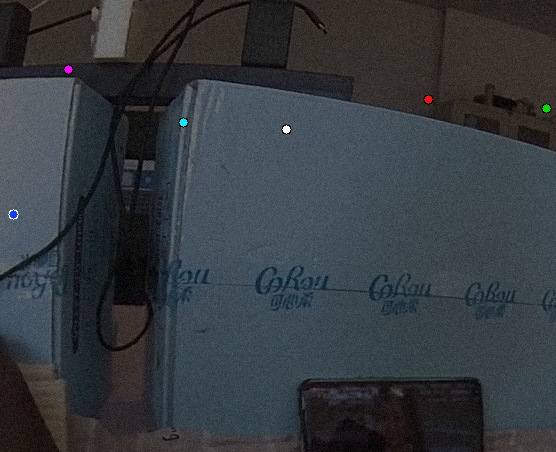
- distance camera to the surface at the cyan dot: 0.394m.
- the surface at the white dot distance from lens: 0.412m.
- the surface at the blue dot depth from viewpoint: 0.386m.
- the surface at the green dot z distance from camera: 4.171m.
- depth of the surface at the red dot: 4.143m.
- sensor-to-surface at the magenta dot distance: 0.462m.
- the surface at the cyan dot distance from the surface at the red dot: 4.006m.
